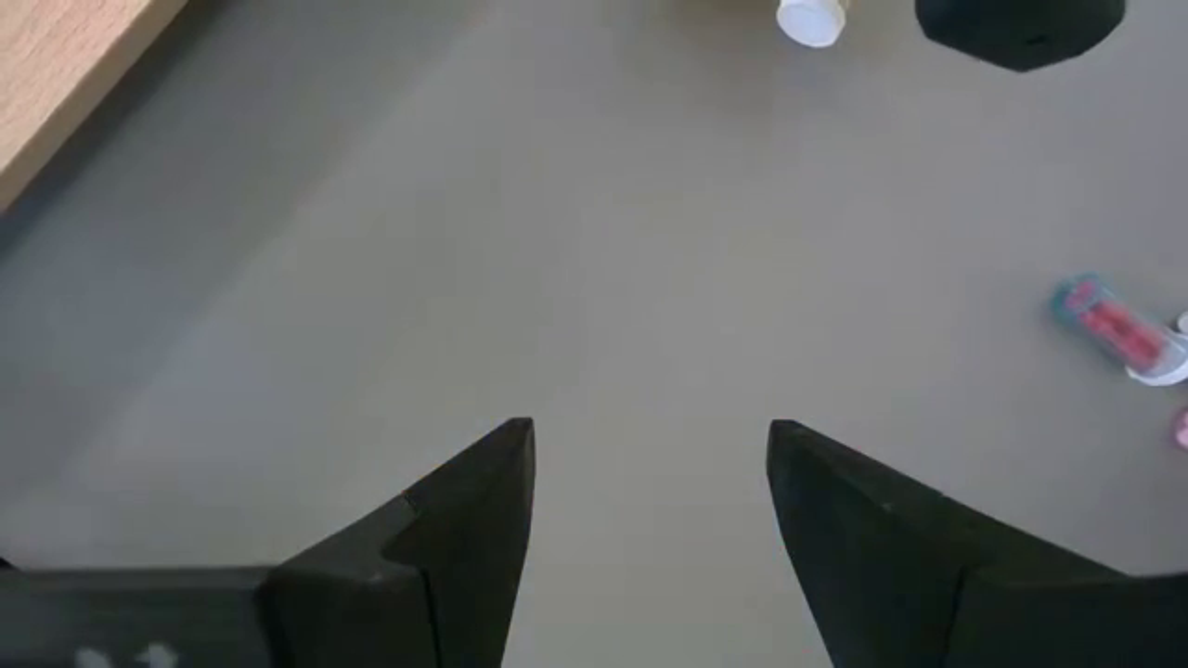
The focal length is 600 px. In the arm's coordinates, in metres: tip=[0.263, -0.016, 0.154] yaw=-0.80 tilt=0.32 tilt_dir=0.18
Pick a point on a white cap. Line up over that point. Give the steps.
White cap: pixel (819, 34)
Where the gripper would land: (560, 354)
Offset right in the picture ≈ 0.102 m
Offset up in the picture ≈ 0.129 m
Picture right, in the arm's axes = (cos(yaw), sin(yaw)) = (cos(-0.80), sin(-0.80)) = (0.697, -0.717)
Picture up, in the arm's axes = (-sin(yaw), cos(yaw)) = (0.717, 0.697)
Move = offset right × picture right + offset up × picture up = 0.102 × (0.697, -0.717) + 0.129 × (0.717, 0.697) = (0.164, 0.017) m
New position = tip + move = (0.263, -0.016) + (0.164, 0.017) = (0.427, 0.001) m
Distance to move = √(0.164² + 0.017²) = 0.165 m
Lined up already (within 0.02 m)? 0.165 ≥ 0.02, so no
